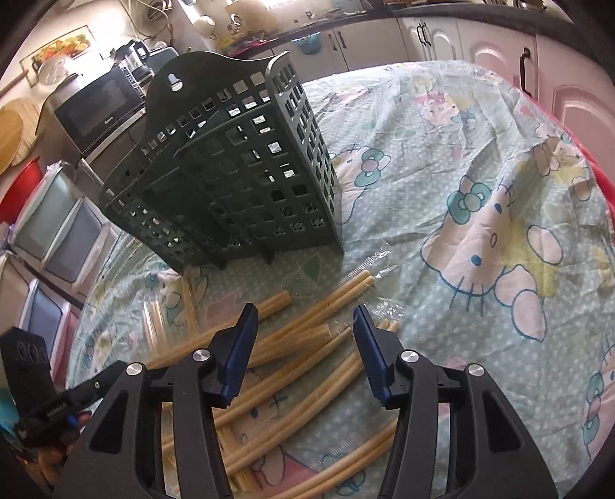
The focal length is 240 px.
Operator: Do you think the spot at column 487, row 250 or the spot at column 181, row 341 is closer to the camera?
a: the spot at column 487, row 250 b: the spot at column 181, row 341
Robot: a
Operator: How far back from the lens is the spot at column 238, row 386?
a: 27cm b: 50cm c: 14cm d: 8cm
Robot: d
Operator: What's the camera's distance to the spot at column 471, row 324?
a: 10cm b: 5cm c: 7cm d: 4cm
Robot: a
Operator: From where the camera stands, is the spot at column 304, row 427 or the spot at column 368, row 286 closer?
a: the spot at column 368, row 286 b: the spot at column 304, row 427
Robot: b
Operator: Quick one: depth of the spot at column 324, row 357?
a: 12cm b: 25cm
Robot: a
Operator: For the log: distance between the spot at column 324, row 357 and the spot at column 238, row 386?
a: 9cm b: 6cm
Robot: b
